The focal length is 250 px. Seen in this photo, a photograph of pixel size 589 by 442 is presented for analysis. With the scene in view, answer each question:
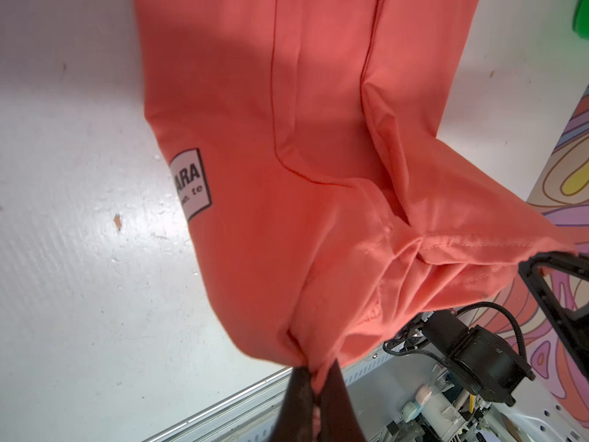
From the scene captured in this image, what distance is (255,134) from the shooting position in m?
0.153

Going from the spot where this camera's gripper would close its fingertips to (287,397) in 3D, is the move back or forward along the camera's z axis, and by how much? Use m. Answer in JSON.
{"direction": "back", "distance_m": 0.026}

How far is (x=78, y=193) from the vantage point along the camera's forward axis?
0.443ft

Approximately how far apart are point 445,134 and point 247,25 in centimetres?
22.2

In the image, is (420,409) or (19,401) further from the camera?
(420,409)

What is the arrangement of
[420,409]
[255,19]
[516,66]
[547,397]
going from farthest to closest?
[420,409] → [547,397] → [516,66] → [255,19]

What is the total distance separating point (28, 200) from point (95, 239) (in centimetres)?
3.2

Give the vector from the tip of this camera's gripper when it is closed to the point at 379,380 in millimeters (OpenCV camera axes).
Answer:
(169, 254, 402)

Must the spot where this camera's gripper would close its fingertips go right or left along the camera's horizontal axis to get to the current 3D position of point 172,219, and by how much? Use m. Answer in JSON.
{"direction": "left", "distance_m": 0.083}

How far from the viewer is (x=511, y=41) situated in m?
0.236

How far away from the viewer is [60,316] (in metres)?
0.159

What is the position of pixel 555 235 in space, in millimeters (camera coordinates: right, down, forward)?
(173, 9, 150)

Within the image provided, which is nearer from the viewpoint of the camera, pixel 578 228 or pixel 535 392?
pixel 535 392

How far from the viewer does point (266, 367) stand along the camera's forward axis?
0.286 metres

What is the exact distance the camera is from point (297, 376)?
0.076m

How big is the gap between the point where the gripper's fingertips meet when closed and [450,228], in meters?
0.111

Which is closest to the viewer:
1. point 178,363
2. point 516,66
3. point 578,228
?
point 178,363

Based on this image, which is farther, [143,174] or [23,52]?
[143,174]

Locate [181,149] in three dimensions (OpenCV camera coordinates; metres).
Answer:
(-0.056, -0.034, 0.129)

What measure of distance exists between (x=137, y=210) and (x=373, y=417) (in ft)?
2.277

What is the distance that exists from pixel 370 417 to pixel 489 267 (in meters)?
0.592

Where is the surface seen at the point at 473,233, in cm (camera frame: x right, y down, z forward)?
(10.9, 0.7, 14.2)

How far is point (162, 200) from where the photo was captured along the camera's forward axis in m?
0.155

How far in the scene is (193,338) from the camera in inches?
8.50

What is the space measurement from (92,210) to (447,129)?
305 mm

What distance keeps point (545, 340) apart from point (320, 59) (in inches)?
29.62

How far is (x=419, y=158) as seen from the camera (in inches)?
6.68
